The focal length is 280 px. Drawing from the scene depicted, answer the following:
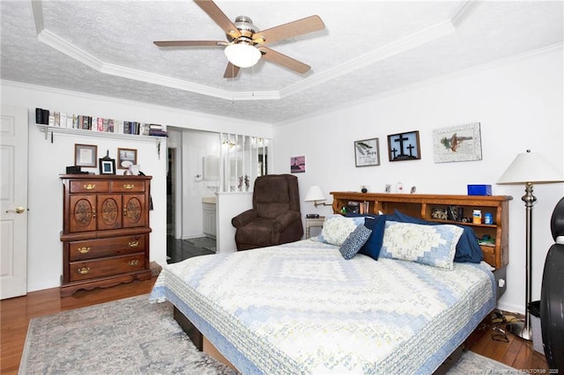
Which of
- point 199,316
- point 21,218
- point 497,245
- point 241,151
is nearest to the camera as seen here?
point 199,316

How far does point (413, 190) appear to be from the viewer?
3340 mm

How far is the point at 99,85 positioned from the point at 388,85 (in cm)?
348

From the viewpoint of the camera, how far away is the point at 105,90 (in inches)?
138

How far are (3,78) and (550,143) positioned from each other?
5566 mm

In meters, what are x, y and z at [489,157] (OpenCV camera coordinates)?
(2.07, -0.30, 2.78)

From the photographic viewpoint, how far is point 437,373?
157cm

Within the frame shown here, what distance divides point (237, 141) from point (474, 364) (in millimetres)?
4468

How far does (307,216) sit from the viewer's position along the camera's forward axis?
14.4 feet

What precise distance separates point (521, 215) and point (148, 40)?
376cm

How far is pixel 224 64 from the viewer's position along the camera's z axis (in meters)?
2.98

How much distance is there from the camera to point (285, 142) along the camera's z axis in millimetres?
5230

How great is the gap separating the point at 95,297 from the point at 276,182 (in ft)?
9.71

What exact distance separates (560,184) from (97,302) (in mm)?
4532

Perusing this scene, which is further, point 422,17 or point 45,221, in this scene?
point 45,221

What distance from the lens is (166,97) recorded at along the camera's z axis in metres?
3.76

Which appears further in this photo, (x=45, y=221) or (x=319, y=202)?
(x=319, y=202)

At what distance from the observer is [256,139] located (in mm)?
5430

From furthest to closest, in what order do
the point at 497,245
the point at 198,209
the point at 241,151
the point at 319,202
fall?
1. the point at 198,209
2. the point at 241,151
3. the point at 319,202
4. the point at 497,245

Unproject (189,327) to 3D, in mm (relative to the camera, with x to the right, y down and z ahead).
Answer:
(-728, 1094, 2186)

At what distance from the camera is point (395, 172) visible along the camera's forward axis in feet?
11.7

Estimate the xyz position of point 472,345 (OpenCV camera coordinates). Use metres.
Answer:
(1.43, 1.19, 2.09)

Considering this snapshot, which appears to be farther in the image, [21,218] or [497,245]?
[21,218]
